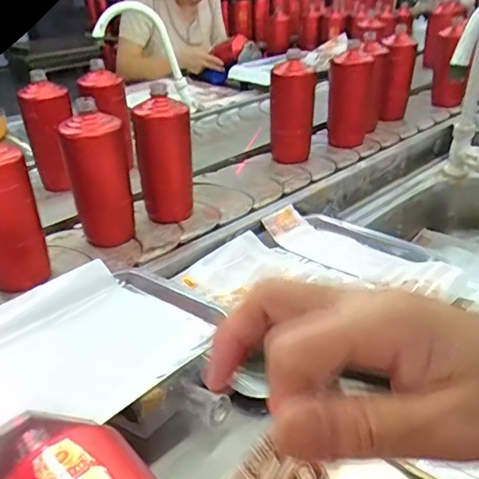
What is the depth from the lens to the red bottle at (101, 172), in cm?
70.1
